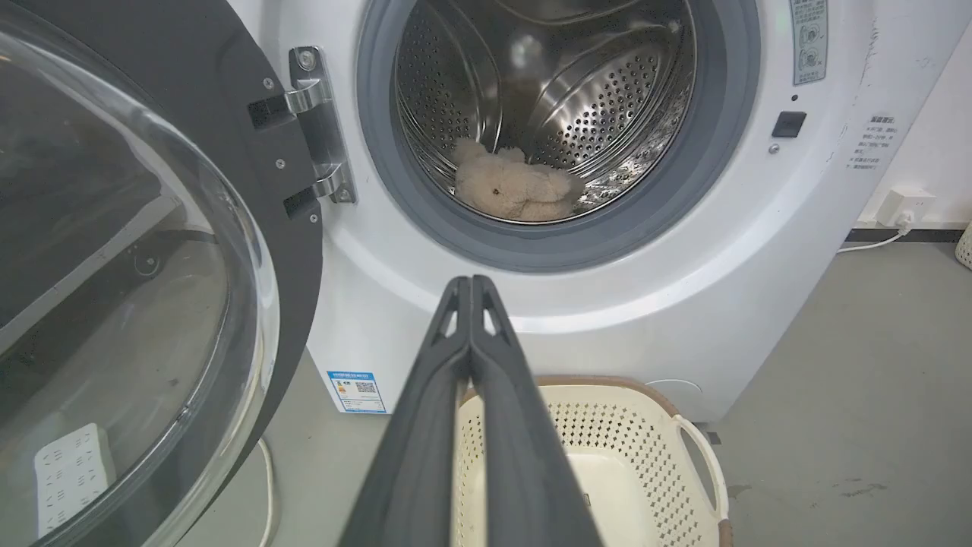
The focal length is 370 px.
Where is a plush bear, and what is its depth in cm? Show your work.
Pixel: (513, 189)
Endpoints: (457, 170), (576, 200)
Size in the image = √((576 − 457)² + (200 − 170)²) = 123 px
Physical size ≈ 18.2 cm
Depth = focal length × physical size ÷ size in the image = 370 × 18.2 ÷ 123 = 54.7 cm
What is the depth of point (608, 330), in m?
0.449
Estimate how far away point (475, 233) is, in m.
0.429
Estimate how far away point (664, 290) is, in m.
0.424
